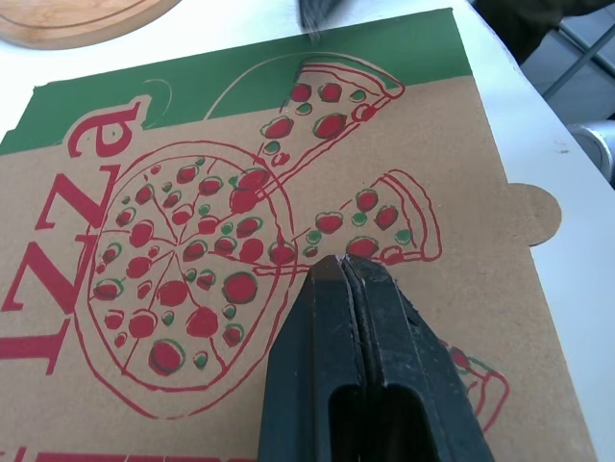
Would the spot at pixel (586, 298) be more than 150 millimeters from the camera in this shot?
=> No
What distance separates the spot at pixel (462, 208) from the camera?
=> 106 millimeters
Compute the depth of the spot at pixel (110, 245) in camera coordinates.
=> 134 millimeters
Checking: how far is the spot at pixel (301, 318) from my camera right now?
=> 75 millimeters
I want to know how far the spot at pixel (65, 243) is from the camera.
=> 140 millimeters
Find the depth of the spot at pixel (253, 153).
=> 138 millimeters
